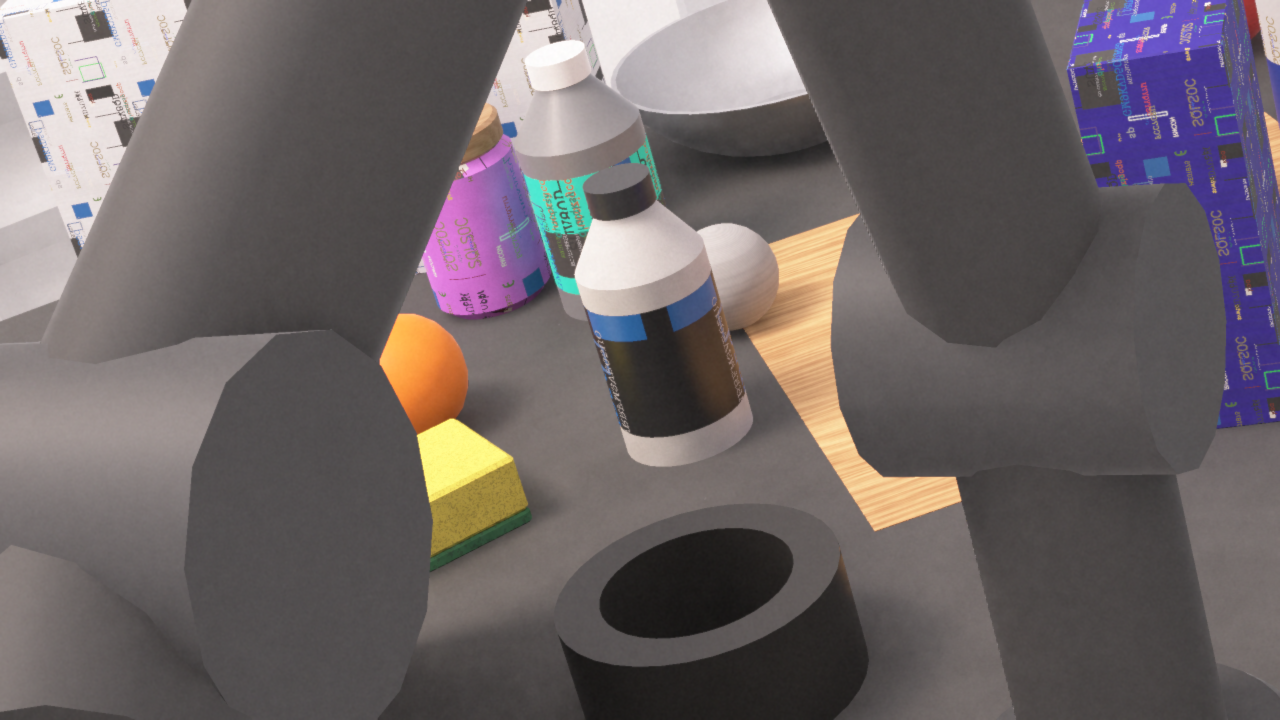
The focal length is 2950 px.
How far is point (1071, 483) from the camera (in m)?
0.886
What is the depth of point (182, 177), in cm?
61.0
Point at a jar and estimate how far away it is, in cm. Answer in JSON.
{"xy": [486, 232], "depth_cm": 147.9}
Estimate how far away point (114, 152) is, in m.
1.574
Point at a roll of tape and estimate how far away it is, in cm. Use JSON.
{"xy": [706, 591], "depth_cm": 115.9}
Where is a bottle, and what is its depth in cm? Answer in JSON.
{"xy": [658, 324], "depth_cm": 127.6}
